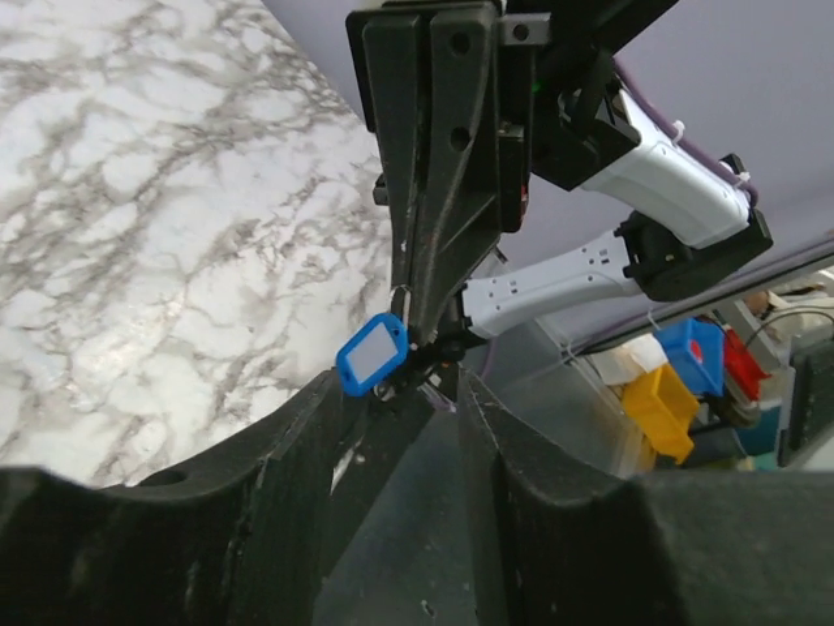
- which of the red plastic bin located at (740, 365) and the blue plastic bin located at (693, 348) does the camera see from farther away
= red plastic bin
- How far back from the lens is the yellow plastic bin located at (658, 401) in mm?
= 968
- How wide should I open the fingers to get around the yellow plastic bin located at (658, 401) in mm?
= 175
